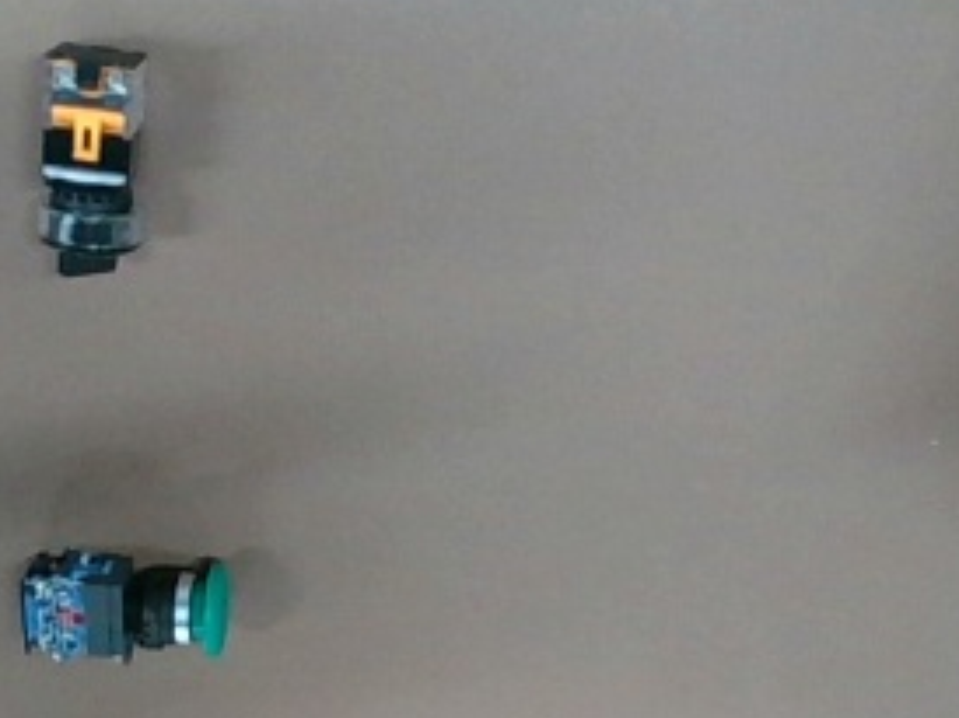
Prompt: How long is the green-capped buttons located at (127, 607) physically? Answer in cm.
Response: 8.2 cm.

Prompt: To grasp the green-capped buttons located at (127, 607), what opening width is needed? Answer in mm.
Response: 41 mm.

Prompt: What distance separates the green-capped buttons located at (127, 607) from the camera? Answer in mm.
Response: 530 mm.

